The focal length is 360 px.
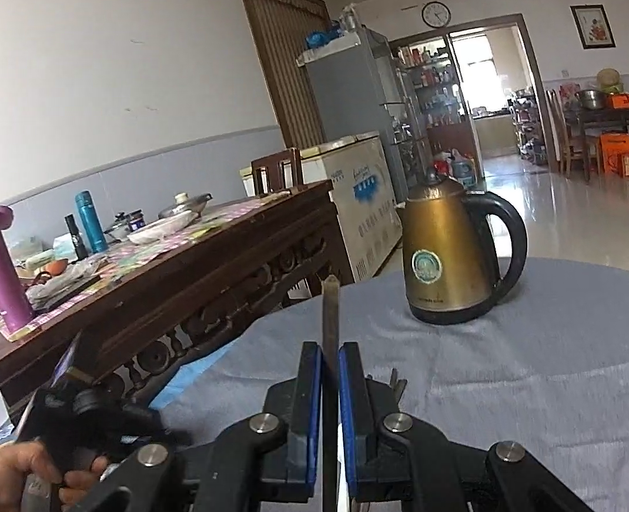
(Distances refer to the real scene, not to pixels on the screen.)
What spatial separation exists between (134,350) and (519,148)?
4.968m

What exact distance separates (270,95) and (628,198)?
315.7 cm

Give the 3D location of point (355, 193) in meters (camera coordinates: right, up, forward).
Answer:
(0.245, 0.374, 2.150)

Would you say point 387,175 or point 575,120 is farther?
point 575,120

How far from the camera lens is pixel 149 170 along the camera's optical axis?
5.467 feet

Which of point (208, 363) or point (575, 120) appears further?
point (575, 120)

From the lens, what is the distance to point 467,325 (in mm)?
517

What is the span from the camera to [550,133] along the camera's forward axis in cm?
357.2

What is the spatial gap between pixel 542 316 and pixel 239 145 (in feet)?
7.066

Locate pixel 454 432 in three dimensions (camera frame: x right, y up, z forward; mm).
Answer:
(149, -190, 334)

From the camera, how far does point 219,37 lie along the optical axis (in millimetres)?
2124

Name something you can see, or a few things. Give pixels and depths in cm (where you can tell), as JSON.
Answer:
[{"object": "glossy brass-toned metal kettle", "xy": [441, 256], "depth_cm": 51.1}, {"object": "upright chopstick", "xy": [329, 308]}]

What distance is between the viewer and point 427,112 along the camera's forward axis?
424.0 cm

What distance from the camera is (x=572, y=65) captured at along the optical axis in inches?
120.78

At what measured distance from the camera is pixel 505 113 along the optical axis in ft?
13.279

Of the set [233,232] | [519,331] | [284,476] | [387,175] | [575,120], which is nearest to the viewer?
[284,476]

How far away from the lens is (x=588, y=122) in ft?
9.198

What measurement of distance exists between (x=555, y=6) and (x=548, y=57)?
720 mm
